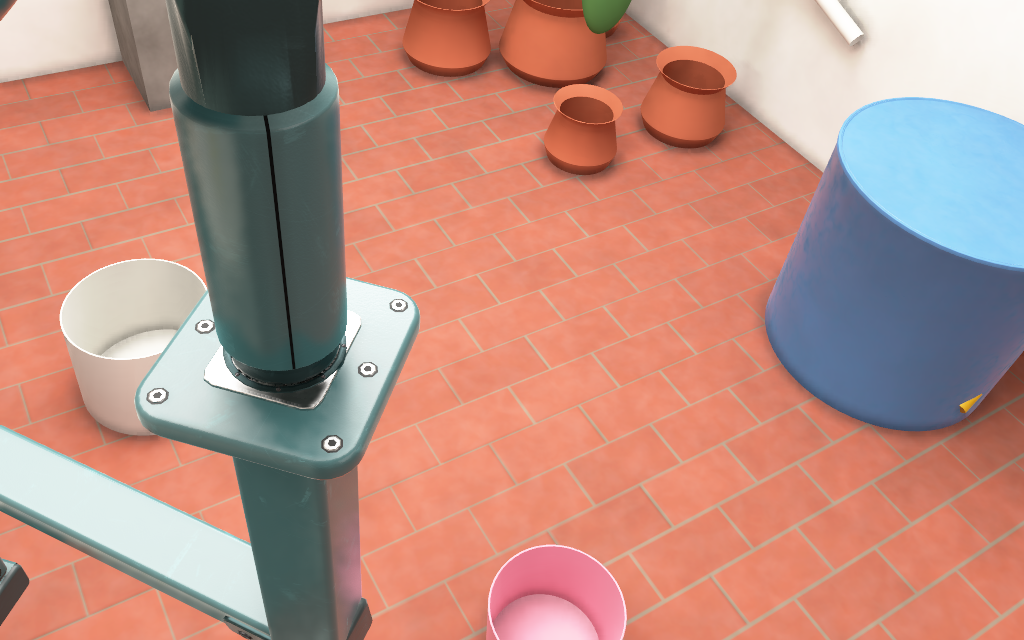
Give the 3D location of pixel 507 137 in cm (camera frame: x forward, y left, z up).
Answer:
(251.5, 1.3, 52.0)

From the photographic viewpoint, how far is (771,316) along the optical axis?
6.774 ft

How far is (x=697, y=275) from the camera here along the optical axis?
7.222 ft

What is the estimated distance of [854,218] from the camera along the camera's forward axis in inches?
67.14

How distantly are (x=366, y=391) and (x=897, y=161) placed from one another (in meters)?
1.750

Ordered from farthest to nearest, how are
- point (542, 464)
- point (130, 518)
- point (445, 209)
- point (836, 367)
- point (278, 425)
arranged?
point (445, 209)
point (836, 367)
point (542, 464)
point (130, 518)
point (278, 425)

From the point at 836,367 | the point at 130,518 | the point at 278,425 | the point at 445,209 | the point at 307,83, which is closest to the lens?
the point at 307,83

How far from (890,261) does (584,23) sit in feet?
4.294

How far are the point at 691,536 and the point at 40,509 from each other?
1462mm

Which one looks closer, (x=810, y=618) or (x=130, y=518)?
(x=130, y=518)

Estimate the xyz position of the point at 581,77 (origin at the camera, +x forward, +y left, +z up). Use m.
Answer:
(2.695, -0.212, 0.740)

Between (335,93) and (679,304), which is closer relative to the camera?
(335,93)

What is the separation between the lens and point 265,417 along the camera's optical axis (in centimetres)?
22.0

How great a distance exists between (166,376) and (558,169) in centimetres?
226.4

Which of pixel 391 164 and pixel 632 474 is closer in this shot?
pixel 632 474

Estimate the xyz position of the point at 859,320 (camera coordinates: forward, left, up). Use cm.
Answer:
(178.2, -70.1, -0.1)

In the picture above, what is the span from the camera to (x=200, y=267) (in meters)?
2.034

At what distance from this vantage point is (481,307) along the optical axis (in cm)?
204.4

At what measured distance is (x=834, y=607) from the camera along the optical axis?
1.620m

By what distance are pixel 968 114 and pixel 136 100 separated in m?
2.099

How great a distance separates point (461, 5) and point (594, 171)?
0.776m

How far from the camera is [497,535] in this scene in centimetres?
164.5

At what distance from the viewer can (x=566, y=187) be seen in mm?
2387
